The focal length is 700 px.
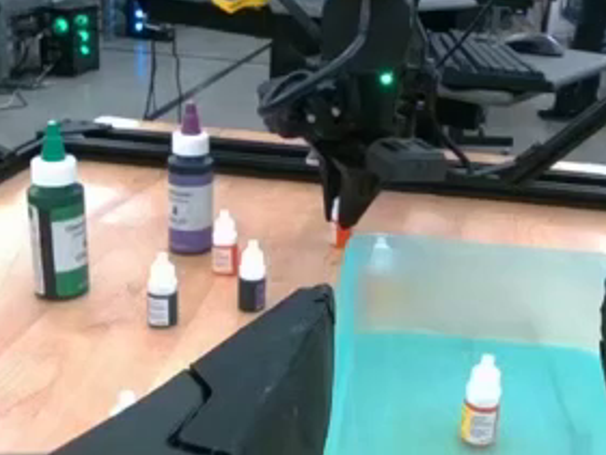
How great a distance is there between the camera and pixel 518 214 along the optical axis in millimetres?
741

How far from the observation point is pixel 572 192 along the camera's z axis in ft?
2.525

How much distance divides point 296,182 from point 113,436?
735 millimetres

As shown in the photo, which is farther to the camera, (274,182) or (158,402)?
(274,182)

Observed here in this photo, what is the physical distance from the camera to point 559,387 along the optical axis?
44.0 cm

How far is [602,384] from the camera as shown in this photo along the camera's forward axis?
44.3 cm

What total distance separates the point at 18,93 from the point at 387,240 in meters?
3.923

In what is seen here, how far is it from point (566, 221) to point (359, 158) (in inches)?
13.12

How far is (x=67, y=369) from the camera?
0.448 m

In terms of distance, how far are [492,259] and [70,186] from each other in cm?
28.9

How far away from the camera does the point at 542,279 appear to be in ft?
1.535

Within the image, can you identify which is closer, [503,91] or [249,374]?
[249,374]

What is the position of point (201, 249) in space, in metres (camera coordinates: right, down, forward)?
(-0.079, 0.016, 0.580)

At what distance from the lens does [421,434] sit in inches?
15.64

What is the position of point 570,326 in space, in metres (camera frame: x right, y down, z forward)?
(0.188, 0.070, 0.475)

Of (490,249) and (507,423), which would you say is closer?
(507,423)

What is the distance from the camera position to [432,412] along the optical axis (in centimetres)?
41.6

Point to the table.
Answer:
(177, 365)
